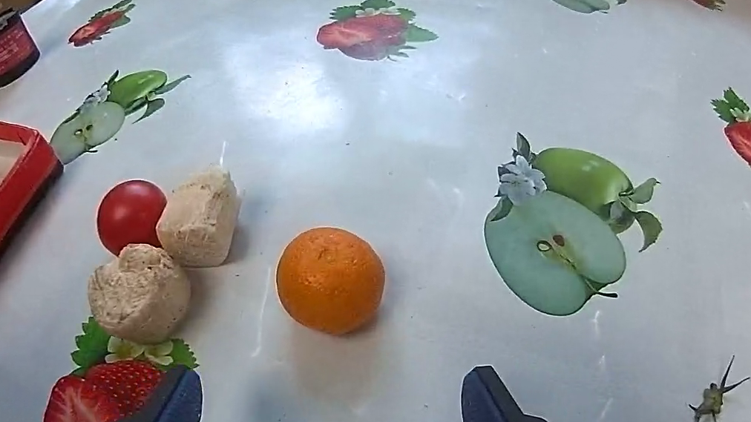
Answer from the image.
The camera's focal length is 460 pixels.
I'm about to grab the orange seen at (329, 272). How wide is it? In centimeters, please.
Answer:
3.5 cm
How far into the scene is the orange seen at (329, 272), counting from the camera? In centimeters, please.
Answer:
14.0 cm
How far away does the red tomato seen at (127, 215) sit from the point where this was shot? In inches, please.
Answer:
6.6 in
